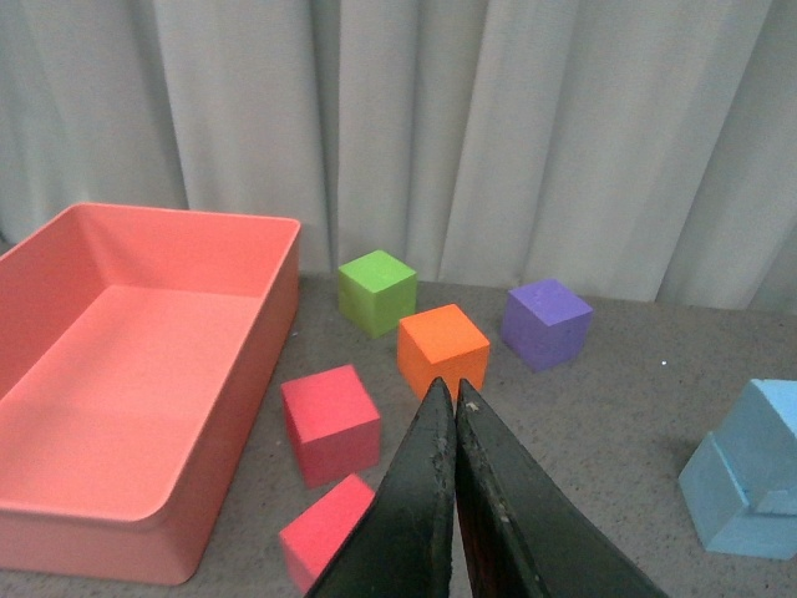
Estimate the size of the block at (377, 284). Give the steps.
True span ~ 9.6 cm
Opposite edges: (377, 251), (377, 336)
Apparent span = 336 - 251 = 85 px
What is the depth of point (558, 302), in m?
0.486
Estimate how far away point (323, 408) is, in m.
0.366
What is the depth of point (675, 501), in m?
0.382
